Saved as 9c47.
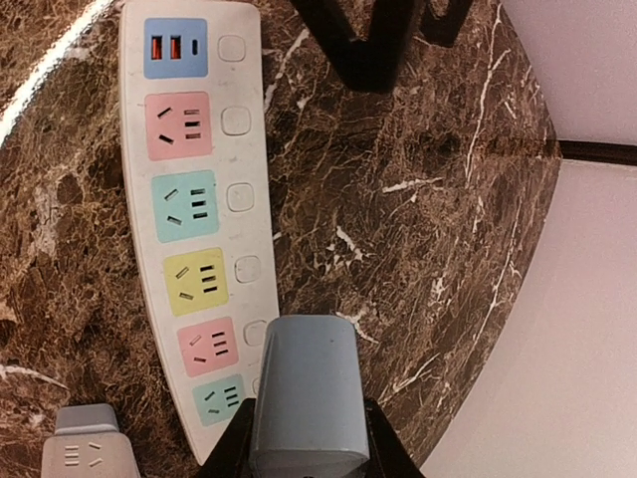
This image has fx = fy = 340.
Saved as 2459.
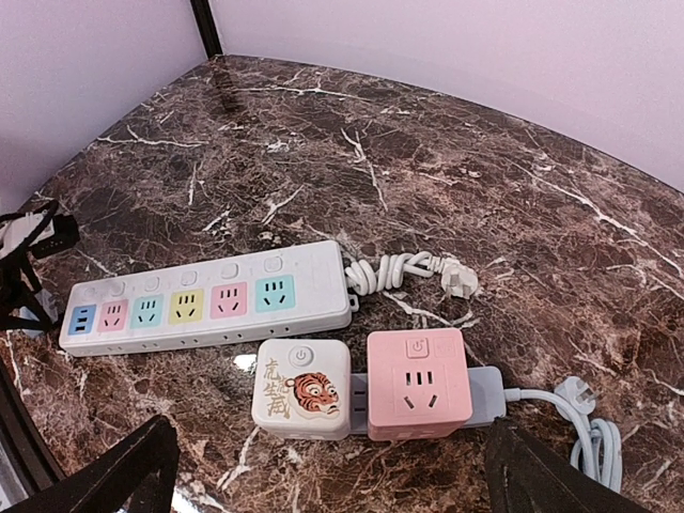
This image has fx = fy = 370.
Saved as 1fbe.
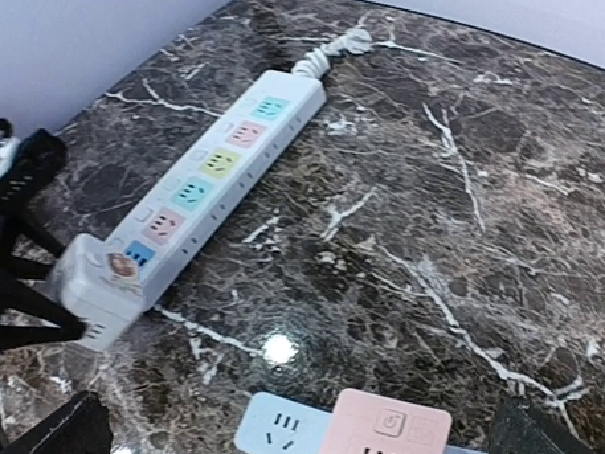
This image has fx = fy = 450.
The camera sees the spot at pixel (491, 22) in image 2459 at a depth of forty-two centimetres.
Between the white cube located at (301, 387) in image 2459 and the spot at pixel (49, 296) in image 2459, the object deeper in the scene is the spot at pixel (49, 296) in image 2459.
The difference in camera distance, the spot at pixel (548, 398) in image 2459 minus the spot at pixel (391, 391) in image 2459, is four centimetres.
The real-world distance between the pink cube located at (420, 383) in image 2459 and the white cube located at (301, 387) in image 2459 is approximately seven centimetres.
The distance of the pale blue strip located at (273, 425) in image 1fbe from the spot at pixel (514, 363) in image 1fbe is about seventeen centimetres.
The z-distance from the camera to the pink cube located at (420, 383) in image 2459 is twenty centimetres.
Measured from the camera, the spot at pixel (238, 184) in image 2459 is forty-five centimetres away.
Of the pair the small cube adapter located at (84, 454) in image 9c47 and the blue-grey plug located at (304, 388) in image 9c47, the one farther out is the small cube adapter.
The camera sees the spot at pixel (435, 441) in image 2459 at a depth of twenty-five centimetres.
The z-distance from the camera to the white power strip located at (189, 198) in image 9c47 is seventeen centimetres.
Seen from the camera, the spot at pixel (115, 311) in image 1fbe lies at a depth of twenty-nine centimetres.
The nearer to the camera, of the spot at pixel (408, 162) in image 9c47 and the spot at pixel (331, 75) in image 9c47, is the spot at pixel (331, 75) in image 9c47.
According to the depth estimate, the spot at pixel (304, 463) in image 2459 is twenty-five centimetres from the camera.
